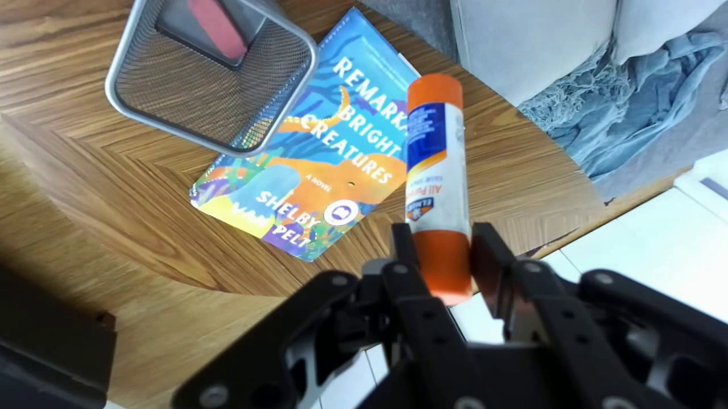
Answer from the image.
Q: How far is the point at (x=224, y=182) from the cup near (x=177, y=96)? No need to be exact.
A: Around 3 in.
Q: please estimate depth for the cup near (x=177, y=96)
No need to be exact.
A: The depth is 14 in.
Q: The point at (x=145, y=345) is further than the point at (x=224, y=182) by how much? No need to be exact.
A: Close to 64 in.
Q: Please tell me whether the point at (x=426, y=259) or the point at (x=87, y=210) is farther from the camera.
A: I'd go with the point at (x=87, y=210).
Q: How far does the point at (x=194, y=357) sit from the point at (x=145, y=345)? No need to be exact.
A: 11 in or so.
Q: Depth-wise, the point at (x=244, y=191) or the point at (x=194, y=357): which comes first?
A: It looks like the point at (x=244, y=191) is nearer.
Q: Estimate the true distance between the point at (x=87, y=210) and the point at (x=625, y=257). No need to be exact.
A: The distance is about 110 in.
